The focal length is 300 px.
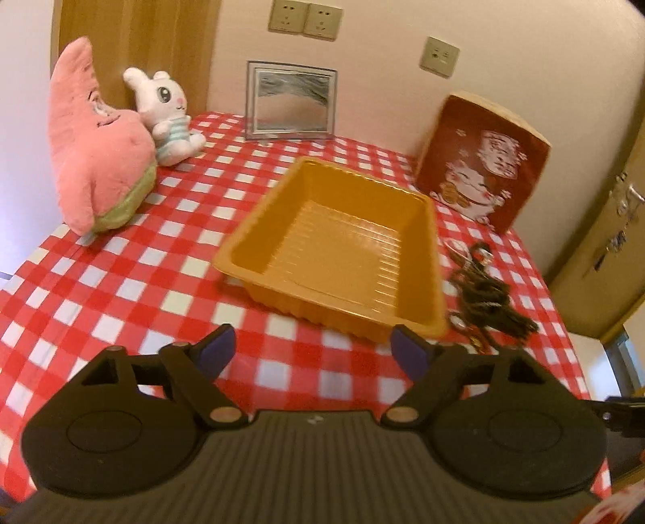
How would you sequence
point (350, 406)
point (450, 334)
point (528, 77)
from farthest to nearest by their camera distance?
point (528, 77), point (450, 334), point (350, 406)

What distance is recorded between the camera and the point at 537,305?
0.402m

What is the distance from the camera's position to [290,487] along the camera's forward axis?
0.132 feet

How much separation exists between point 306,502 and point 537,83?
37.29 inches

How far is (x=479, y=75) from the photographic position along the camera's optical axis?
58.2cm

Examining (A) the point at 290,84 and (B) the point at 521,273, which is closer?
(B) the point at 521,273

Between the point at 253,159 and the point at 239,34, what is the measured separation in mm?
385

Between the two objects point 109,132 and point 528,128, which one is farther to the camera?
point 528,128

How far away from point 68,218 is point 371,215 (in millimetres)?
411

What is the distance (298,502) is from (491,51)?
875mm

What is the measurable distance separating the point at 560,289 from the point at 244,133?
1121 mm

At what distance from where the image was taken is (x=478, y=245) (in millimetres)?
468

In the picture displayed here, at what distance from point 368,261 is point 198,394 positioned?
345 millimetres

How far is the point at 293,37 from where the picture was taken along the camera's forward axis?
59.1 cm

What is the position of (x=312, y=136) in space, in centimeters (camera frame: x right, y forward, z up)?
(-0.3, 66.4, 28.2)

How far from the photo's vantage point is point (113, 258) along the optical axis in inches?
11.85

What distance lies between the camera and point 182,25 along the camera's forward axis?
1.425 feet

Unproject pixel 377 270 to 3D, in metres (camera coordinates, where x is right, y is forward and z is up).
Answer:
(0.084, 0.387, -0.017)

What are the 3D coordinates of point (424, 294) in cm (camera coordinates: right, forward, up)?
(11.6, 29.8, -3.9)

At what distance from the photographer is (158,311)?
270 mm

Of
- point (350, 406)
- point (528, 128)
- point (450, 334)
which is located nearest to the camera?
point (350, 406)

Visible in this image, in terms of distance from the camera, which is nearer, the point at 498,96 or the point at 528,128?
the point at 528,128

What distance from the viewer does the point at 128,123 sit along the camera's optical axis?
0.940 feet
